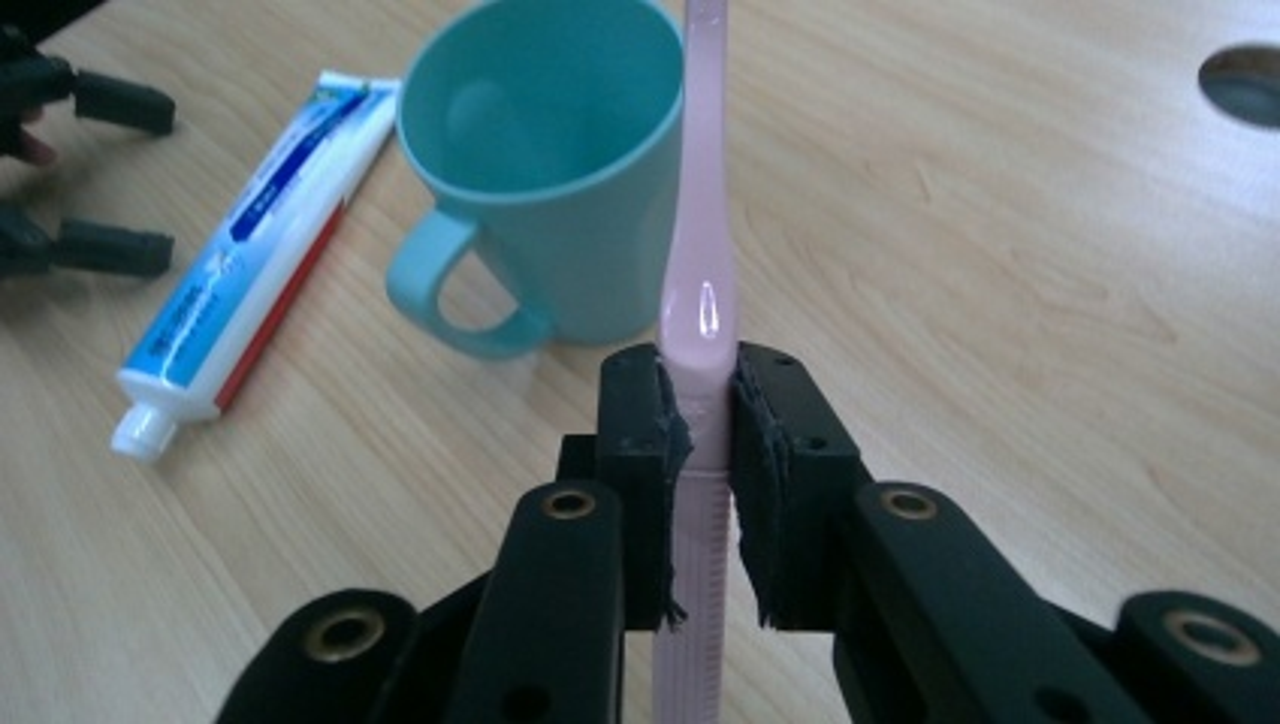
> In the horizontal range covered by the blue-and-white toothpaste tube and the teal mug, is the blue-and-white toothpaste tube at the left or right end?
Left.
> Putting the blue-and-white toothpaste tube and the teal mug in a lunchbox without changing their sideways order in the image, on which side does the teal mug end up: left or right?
Right.
